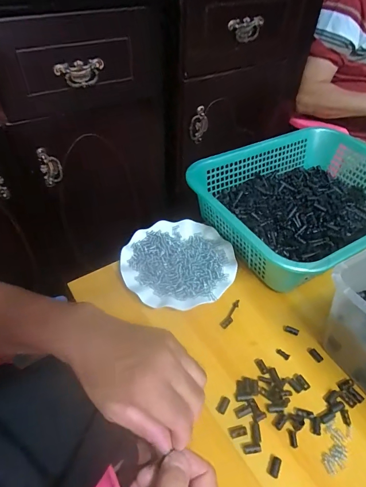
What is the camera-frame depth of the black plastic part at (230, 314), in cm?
48.0
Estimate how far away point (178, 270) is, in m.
0.519
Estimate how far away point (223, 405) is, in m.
0.385
